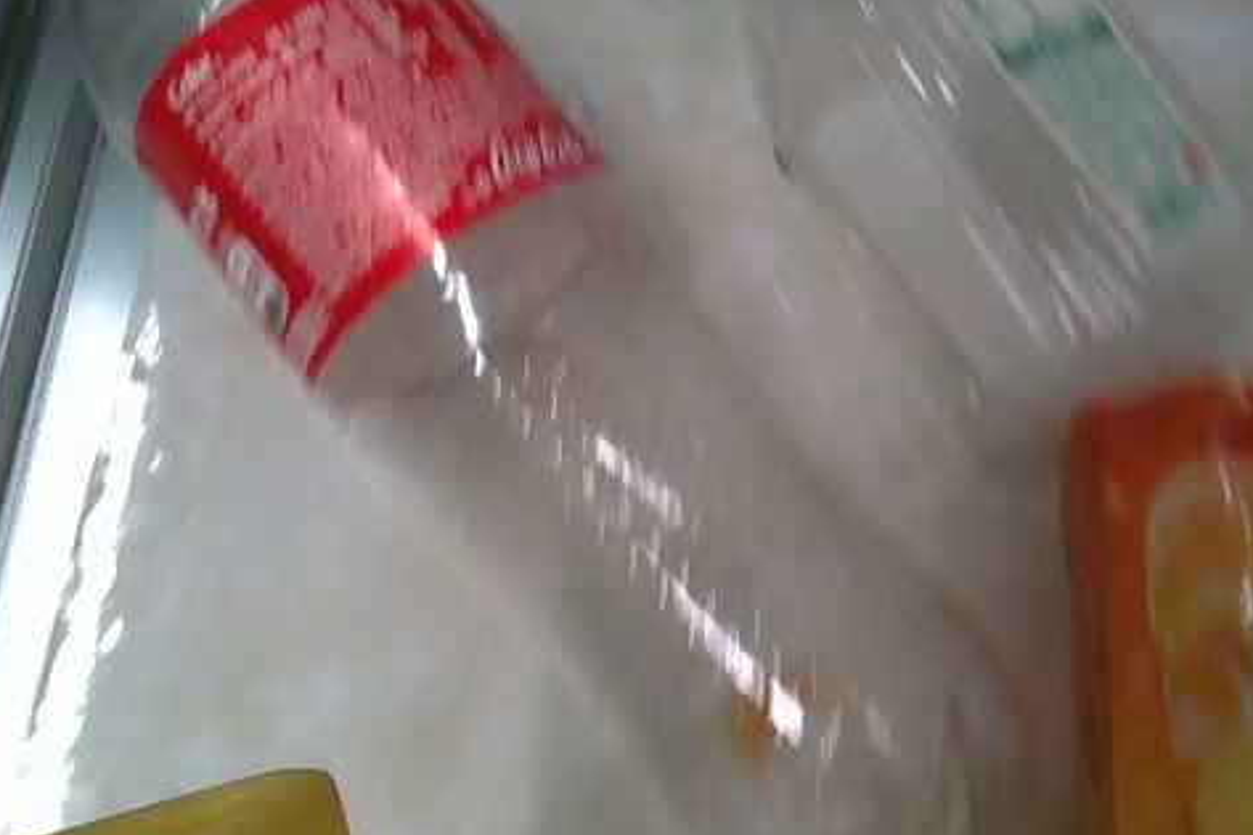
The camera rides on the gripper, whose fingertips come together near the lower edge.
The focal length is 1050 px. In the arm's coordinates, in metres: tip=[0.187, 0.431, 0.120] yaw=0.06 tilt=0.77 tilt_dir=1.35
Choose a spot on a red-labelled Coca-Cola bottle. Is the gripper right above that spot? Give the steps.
Red-labelled Coca-Cola bottle: pixel (358, 147)
Going straight down, the gripper lands at: (629, 775)
Error right in the picture ≈ -0.049 m
Error up in the picture ≈ 0.086 m
Picture right, in the arm's axes = (cos(yaw), sin(yaw)) = (cos(0.06), sin(0.06)) = (0.998, 0.060)
Picture up, in the arm's axes = (-sin(yaw), cos(yaw)) = (-0.060, 0.998)
Move = error right × picture right + error up × picture up = -0.049 × (0.998, 0.060) + 0.086 × (-0.060, 0.998) = (-0.054, 0.083) m
New position = tip + move = (0.187, 0.431) + (-0.054, 0.083) = (0.133, 0.514) m
Length of the move = √((-0.054)² + 0.083²) = 0.099 m
Lined up (within 0.02 m)? 0.099 ≥ 0.02, so no
